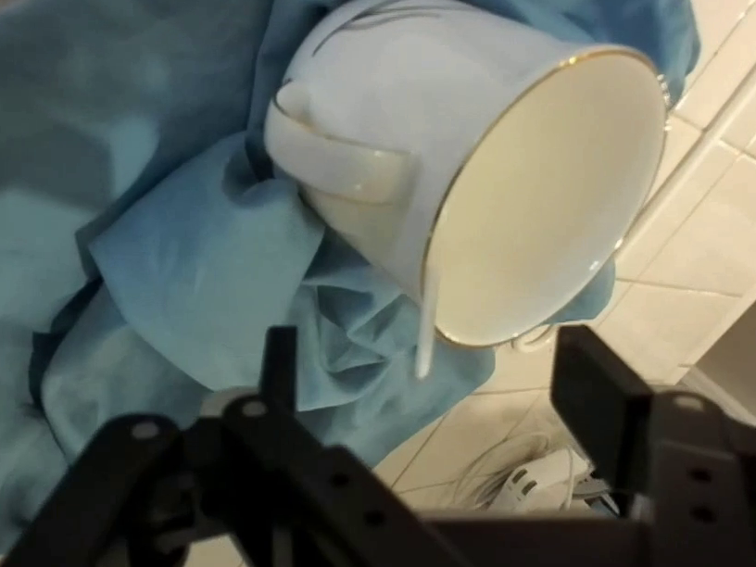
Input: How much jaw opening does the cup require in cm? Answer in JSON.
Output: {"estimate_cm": 7.9}
